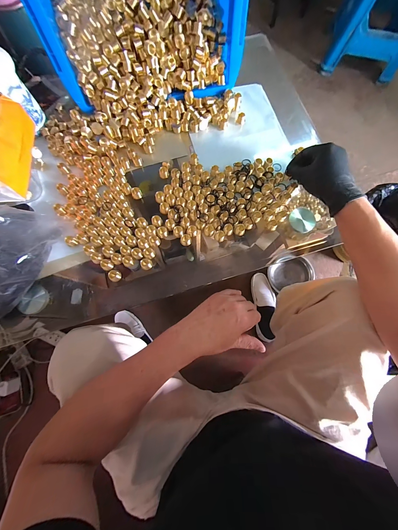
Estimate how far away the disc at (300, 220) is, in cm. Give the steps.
Edge pixels: (288, 220), (316, 220)
Real span ≈ 5.8 cm
Span in pixels = 316 − 288 = 28 px
Focal length ≈ 210 px
Distance = focal length × real span ÷ span in pixels = 210 × 5.8 ÷ 28 = 43.5 cm
